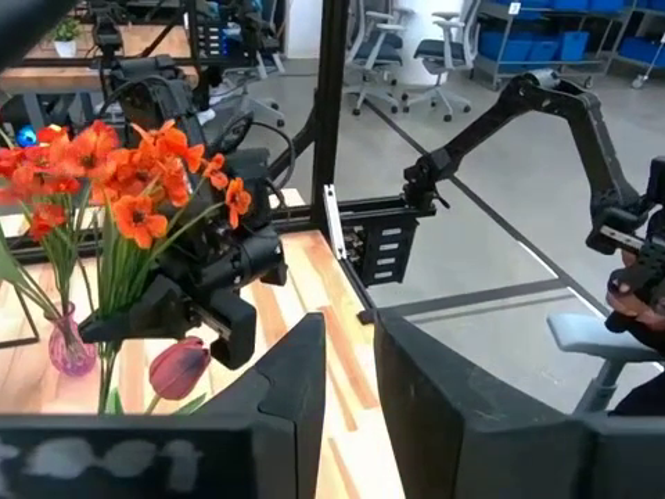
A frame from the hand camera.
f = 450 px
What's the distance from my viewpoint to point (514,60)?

Depth: 482 centimetres.

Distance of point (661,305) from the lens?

Somewhere near 62 centimetres.

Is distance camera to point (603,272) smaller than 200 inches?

yep

